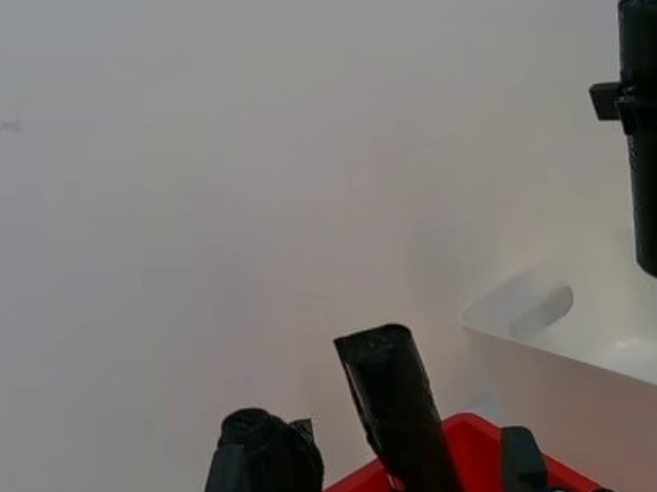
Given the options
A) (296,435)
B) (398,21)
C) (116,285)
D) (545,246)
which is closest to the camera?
(296,435)

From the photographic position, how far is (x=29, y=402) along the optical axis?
415 mm

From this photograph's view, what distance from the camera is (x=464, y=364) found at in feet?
1.868

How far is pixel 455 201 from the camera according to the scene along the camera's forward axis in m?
0.543

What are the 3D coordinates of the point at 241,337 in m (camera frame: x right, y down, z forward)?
(-0.066, 0.069, 0.473)

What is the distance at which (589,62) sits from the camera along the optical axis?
0.590 meters

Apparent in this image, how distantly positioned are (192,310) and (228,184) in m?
0.095

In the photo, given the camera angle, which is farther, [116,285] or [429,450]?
[116,285]

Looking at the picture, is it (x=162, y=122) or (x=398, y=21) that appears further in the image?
(x=398, y=21)

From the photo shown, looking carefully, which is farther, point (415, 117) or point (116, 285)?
point (415, 117)

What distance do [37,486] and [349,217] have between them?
29.3 cm

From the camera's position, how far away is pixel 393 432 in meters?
0.371

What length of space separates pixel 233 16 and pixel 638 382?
0.352m

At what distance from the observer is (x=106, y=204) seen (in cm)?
42.1

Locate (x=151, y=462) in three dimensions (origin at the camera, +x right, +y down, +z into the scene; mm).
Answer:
(-129, 158, 454)

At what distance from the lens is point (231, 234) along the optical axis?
18.11 inches

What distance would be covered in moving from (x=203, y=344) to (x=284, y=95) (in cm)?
19.3

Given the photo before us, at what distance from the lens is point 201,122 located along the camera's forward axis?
1.450 feet

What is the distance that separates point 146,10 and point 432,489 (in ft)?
1.186

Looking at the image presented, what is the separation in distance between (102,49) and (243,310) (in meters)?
0.204

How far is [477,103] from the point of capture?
1.772ft

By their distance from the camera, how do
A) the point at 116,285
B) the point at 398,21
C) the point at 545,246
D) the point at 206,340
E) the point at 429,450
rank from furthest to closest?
1. the point at 545,246
2. the point at 398,21
3. the point at 206,340
4. the point at 116,285
5. the point at 429,450

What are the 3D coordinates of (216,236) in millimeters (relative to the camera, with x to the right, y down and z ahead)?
(-81, -7, 456)
